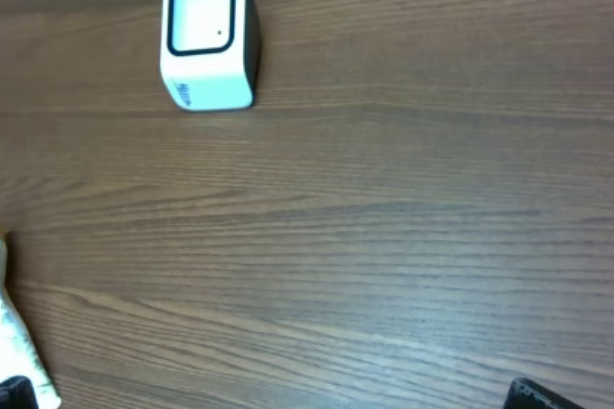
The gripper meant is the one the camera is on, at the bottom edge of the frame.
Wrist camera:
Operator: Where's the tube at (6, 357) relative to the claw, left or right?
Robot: left
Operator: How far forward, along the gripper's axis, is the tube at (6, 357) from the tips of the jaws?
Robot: 27.5 cm
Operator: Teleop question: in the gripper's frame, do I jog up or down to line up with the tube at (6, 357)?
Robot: down
